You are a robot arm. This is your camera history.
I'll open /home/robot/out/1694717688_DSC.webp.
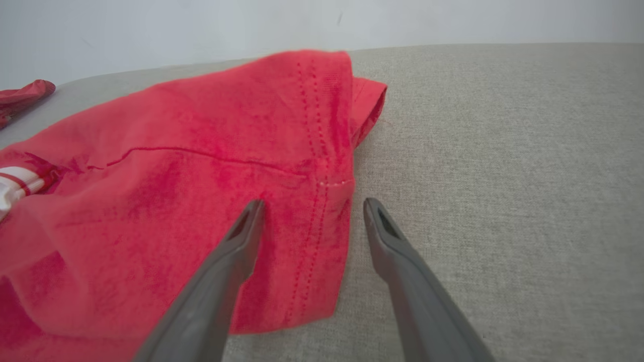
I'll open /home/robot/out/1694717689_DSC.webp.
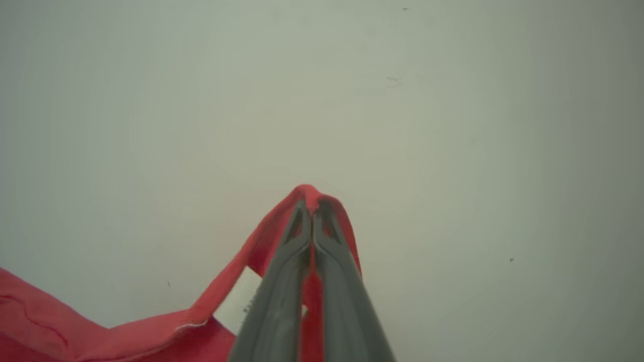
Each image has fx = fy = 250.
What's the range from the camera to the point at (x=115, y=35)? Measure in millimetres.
479
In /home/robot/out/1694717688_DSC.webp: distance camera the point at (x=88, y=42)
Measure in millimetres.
531
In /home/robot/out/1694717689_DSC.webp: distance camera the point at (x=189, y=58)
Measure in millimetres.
477
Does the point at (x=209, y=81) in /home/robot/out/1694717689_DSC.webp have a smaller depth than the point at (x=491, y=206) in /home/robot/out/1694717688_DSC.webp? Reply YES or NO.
NO.
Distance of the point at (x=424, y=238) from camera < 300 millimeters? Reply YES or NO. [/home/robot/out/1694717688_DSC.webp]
YES.
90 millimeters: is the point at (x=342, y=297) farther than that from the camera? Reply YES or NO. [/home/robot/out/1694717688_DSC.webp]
YES.
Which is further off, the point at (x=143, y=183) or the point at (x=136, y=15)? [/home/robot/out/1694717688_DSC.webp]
point at (x=136, y=15)
